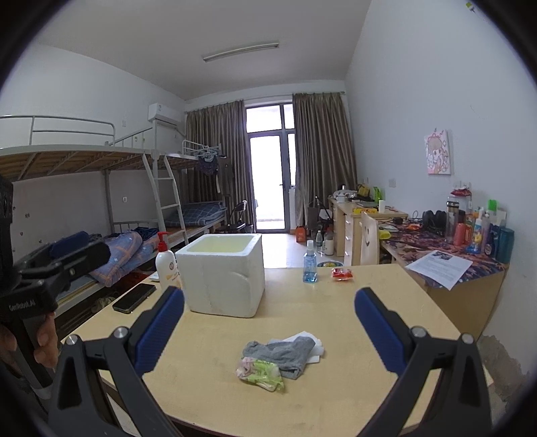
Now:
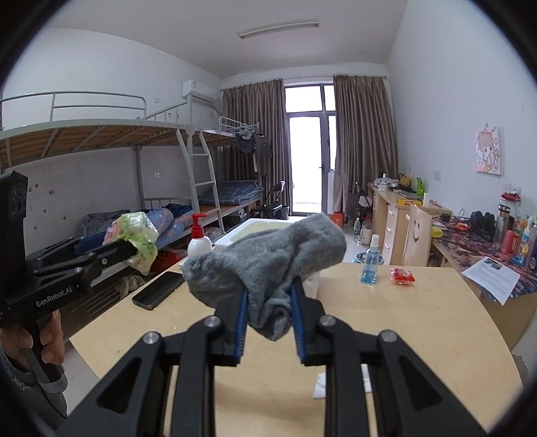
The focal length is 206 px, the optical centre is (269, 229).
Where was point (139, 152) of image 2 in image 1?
[108, 176]
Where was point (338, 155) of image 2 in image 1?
[298, 171]
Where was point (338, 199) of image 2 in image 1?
[300, 214]
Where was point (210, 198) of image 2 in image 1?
[176, 221]
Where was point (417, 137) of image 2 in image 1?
[372, 148]
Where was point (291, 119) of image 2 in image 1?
[252, 139]
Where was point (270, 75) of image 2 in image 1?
[232, 96]
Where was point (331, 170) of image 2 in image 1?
[292, 186]
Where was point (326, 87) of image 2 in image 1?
[285, 106]
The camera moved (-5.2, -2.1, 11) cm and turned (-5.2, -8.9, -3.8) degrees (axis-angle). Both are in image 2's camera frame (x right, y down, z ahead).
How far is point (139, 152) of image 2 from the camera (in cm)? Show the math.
In image 1: (108, 176)
Lens distortion: too large to triangulate
Estimated depth: about 218.2 cm
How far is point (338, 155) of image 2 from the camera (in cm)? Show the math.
In image 1: (298, 171)
Lens distortion: too large to triangulate
Estimated depth: about 333.3 cm
